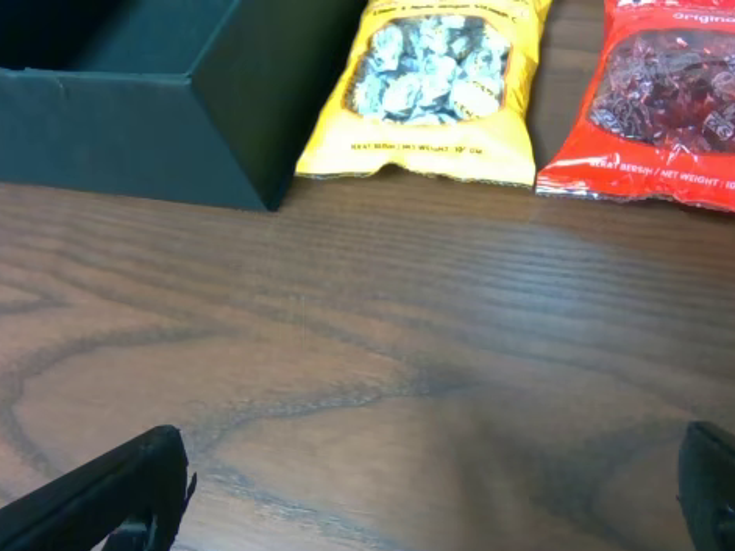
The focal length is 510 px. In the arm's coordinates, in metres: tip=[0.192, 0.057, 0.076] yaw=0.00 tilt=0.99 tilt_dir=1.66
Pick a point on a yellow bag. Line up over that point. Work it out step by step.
Yellow bag: at (423, 111)
Where the gripper would land: (458, 520)
Gap right in the image ≈ -0.009 m
Gap up in the image ≈ 0.168 m
Image right, in the arm's axes = (cos(yaw), sin(yaw)) = (cos(0.00), sin(0.00)) = (1.000, 0.000)
Image up, in the arm's axes = (-sin(yaw), cos(yaw)) = (0.000, 1.000)
Move = gap right · image right + gap up · image up = -0.009 · (1.000, 0.000) + 0.168 · (0.000, 1.000) = (-0.009, 0.168) m
New position = tip + move = (0.192, 0.057) + (-0.009, 0.168) = (0.183, 0.225) m
Length of the move = √((-0.009)² + 0.168²) = 0.168 m
Lined up before the move (within 0.02 m)? 0.168 ≥ 0.02, so no
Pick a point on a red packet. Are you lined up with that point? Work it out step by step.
Red packet: at (698, 133)
Where the gripper would land: (458, 520)
Gap right in the image ≈ 0.102 m
Gap up in the image ≈ 0.134 m
Image right, in the arm's axes = (cos(yaw), sin(yaw)) = (cos(0.00), sin(0.00)) = (1.000, 0.000)
Image up, in the arm's axes = (-sin(yaw), cos(yaw)) = (0.000, 1.000)
Move = gap right · image right + gap up · image up = 0.102 · (1.000, 0.000) + 0.134 · (0.000, 1.000) = (0.102, 0.134) m
New position = tip + move = (0.192, 0.057) + (0.102, 0.134) = (0.294, 0.191) m
Length of the move = √(0.102² + 0.134²) = 0.168 m
Lined up (within 0.02 m)? 0.168 ≥ 0.02, so no
